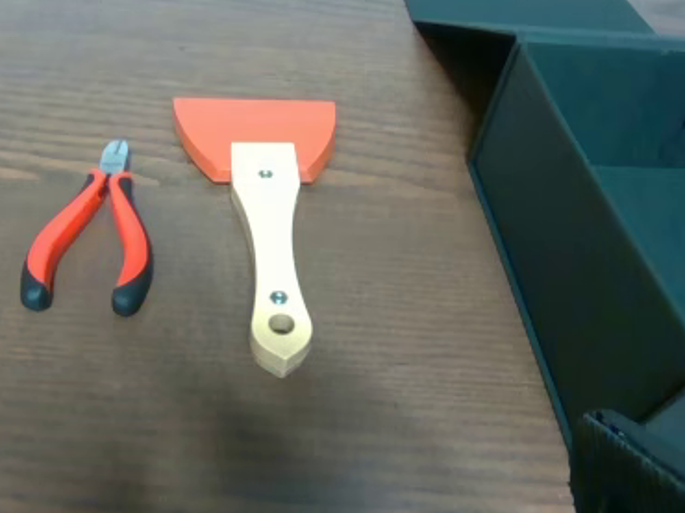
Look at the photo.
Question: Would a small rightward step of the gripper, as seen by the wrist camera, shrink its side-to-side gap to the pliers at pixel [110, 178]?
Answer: no

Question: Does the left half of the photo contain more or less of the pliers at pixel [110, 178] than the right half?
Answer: more

